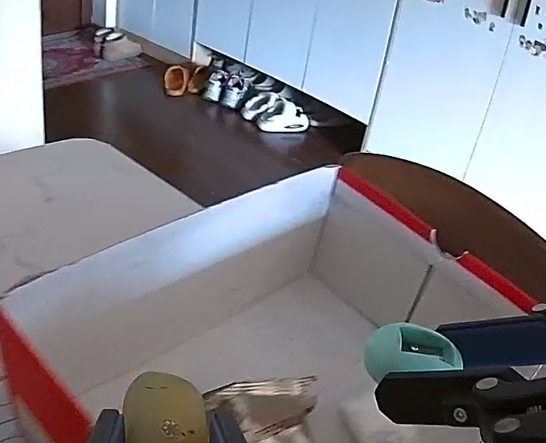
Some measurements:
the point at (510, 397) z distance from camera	14.9 cm
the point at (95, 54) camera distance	282.0 cm
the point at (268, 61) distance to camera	243.7 cm
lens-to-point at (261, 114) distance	243.9 cm
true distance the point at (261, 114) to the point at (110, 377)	213.6 cm
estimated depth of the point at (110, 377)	37.6 cm
